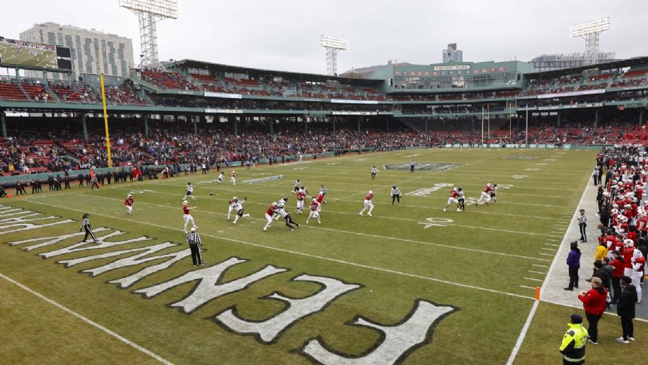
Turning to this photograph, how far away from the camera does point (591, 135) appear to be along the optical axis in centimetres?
6788

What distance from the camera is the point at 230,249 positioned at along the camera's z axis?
15078mm

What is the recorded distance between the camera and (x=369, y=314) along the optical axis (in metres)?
9.53

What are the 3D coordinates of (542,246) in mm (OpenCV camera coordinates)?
(7855, 2320, 14445)

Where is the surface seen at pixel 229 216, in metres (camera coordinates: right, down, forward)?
(-4.76, 1.69, 20.19)

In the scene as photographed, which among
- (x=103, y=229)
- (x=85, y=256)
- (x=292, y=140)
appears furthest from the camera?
(x=292, y=140)

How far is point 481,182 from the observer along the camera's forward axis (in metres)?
30.9

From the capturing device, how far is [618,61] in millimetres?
71188

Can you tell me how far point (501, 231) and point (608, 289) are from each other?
7.64 m

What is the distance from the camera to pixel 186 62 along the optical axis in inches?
2505

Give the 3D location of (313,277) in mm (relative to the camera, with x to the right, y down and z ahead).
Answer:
(-301, 2820, 11867)

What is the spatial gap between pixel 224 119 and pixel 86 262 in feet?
185

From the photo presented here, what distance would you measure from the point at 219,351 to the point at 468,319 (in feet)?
18.1

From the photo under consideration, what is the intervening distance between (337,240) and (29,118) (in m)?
47.8

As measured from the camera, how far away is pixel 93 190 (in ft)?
108

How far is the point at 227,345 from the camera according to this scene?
8.32 metres

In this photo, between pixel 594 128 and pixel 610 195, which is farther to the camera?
pixel 594 128

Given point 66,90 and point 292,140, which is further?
point 292,140

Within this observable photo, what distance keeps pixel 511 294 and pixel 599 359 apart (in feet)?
9.88

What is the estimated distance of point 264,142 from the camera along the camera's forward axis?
6375cm

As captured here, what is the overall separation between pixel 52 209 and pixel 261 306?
68.6 ft

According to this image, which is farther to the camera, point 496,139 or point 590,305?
point 496,139

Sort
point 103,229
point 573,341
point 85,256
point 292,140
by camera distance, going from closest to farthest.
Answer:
1. point 573,341
2. point 85,256
3. point 103,229
4. point 292,140
